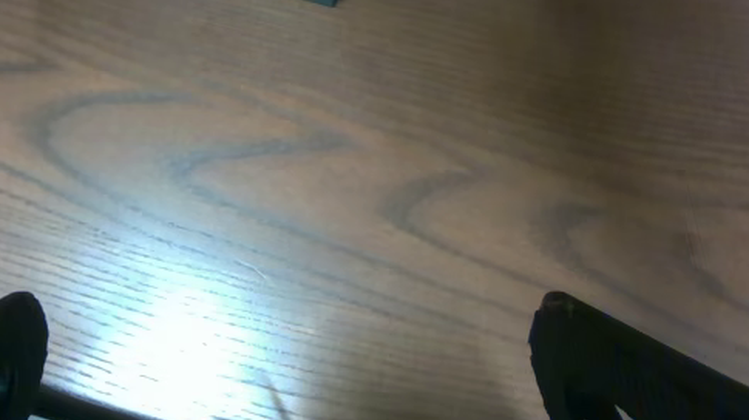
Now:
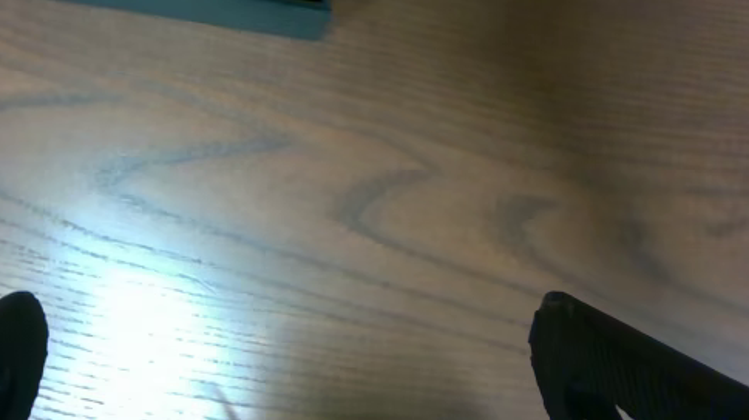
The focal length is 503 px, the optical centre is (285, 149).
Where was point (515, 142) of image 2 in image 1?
[559, 151]
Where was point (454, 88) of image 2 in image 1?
[500, 98]
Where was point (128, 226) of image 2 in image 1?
[192, 214]
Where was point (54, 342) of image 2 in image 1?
[118, 320]
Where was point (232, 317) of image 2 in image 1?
[282, 305]
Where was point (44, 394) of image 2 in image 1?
[105, 368]
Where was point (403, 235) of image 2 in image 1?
[449, 235]
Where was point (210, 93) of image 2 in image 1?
[272, 96]
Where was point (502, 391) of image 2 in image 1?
hidden
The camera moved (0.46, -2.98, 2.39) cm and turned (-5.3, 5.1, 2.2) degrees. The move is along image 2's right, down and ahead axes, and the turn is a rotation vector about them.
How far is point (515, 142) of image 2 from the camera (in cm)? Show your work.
Same point in image 1: (559, 151)
Lens distortion: small
Without the rotation = (559, 151) rotated by (5.3, -5.1, -2.2) degrees = (504, 96)
Parallax in y = 96 - 142 = -46 px
Pixels from centre = 96 - 149 = -53 px
Depth = (focal length · move down - pixels from centre · move ahead) / parallax = (503 · (-2.98) - (-53) · 2.39) / (-46) = (-1498.94 - (-126.67)) / (-46) = -1372.27 / (-46) = 29.8 cm
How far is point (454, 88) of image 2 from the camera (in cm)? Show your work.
Same point in image 1: (500, 98)
Lens distortion: small
Without the rotation = (500, 98) rotated by (5.3, -5.1, -2.2) degrees = (449, 46)
Parallax in y = 46 - 88 = -42 px
Pixels from centre = 46 - 149 = -103 px
Depth = (focal length · move down - pixels from centre · move ahead) / parallax = (503 · (-2.98) - (-103) · 2.39) / (-42) = (-1498.94 - (-246.17)) / (-42) = -1252.77 / (-42) = 29.8 cm
